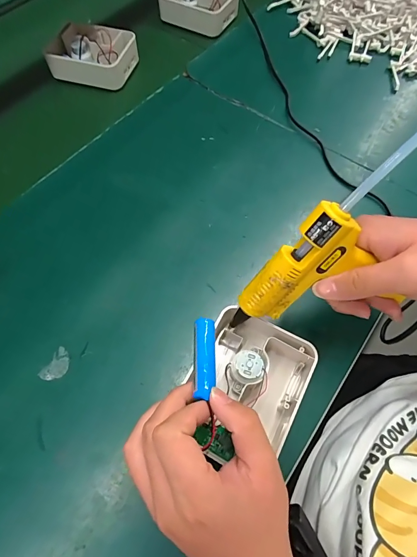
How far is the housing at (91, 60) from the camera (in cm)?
54.5
